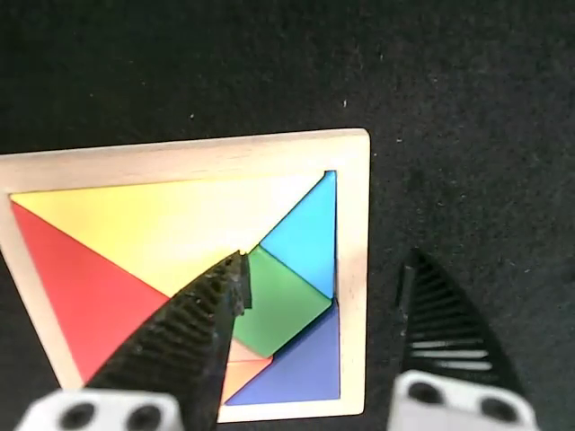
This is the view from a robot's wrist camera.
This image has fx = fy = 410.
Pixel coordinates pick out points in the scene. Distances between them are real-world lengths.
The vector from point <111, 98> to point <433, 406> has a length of 11.7cm.
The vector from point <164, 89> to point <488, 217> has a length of 12.2cm.
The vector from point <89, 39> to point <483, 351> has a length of 13.0cm.
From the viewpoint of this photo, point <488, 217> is 15.2cm away.
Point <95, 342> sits 16.1cm from the camera.
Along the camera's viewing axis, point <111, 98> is 12.5cm out.
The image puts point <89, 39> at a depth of 11.8cm.
